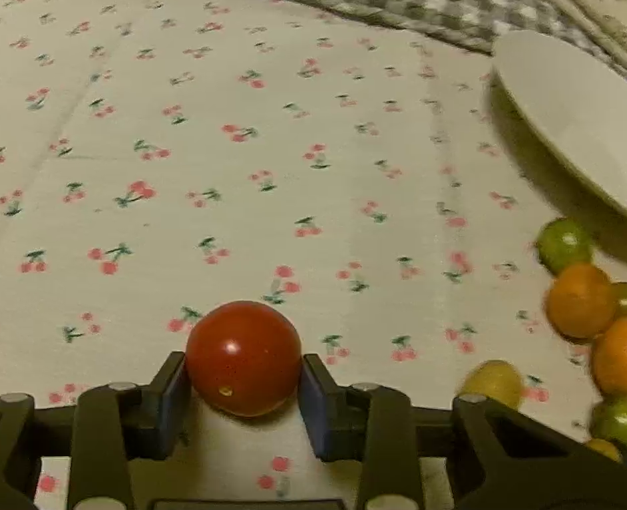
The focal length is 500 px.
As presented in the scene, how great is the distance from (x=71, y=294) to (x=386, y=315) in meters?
0.127

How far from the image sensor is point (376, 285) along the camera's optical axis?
0.212 m

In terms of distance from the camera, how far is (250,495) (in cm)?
15.0

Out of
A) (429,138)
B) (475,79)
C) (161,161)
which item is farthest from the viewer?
(475,79)

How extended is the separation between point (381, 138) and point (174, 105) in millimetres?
115

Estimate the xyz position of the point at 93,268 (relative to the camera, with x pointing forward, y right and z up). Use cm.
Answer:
(18.3, -8.7, -0.6)

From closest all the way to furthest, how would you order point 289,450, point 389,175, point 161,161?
point 289,450
point 161,161
point 389,175

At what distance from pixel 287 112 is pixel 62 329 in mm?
166

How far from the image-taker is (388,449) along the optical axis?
81 millimetres

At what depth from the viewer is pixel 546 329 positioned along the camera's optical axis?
226 millimetres

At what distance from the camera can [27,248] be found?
7.04 inches

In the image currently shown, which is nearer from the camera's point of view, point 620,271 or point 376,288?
point 376,288

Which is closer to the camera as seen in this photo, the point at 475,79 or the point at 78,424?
the point at 78,424

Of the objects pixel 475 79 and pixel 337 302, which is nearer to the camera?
pixel 337 302

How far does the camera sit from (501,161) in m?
0.296

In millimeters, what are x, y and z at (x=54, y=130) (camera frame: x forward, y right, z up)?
(218, -128, 63)

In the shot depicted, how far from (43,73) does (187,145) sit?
10.4 centimetres

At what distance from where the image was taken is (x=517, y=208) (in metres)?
0.270

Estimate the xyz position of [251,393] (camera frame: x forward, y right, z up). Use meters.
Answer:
(0.137, -0.017, -0.040)

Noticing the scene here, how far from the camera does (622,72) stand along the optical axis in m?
0.390

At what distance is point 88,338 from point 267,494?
8.5cm

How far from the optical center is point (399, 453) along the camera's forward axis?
8.0 centimetres

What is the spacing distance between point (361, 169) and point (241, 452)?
0.153 meters
